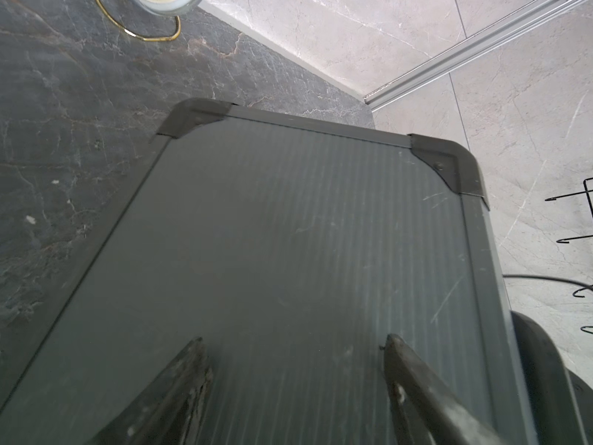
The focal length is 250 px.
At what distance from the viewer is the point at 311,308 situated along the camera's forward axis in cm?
10.4

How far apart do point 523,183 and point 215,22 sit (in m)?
0.631

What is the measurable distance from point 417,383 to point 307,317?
0.045 m

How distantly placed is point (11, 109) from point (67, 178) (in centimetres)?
4.8

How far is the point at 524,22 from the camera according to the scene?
479 mm

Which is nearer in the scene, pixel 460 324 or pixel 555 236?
pixel 460 324

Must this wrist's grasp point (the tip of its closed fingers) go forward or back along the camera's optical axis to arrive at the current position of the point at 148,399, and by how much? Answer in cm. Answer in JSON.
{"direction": "back", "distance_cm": 3.6}

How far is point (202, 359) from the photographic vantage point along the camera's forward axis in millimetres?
89

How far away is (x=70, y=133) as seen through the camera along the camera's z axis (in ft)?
0.580

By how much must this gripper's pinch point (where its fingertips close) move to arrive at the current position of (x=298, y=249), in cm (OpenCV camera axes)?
(0.2, -3.6, 2.2)

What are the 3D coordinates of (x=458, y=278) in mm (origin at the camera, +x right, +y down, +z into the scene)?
(72, 23, 112)

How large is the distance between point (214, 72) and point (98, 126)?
147 mm

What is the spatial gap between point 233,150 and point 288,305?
9.0 centimetres

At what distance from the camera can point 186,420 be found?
7.8 cm

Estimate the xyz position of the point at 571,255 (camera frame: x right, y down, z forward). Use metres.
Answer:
(0.535, 0.060, 0.487)

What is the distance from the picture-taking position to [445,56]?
21.90 inches

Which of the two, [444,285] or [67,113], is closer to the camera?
[444,285]

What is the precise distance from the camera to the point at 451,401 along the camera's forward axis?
59mm

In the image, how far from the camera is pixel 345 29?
42.7 cm

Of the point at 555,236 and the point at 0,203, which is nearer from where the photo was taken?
the point at 0,203

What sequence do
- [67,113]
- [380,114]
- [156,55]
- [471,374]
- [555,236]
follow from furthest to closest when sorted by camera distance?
[380,114]
[555,236]
[156,55]
[67,113]
[471,374]

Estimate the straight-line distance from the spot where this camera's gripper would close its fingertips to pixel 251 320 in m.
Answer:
0.021

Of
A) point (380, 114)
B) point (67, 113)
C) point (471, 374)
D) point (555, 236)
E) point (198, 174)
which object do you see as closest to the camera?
point (471, 374)

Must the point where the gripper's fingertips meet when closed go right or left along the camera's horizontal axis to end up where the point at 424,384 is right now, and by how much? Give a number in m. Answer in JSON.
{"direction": "right", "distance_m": 0.034}

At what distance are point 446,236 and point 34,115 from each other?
264mm

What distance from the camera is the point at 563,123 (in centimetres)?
47.3

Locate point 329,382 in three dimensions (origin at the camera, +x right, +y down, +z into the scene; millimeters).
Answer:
(12, 54, 92)
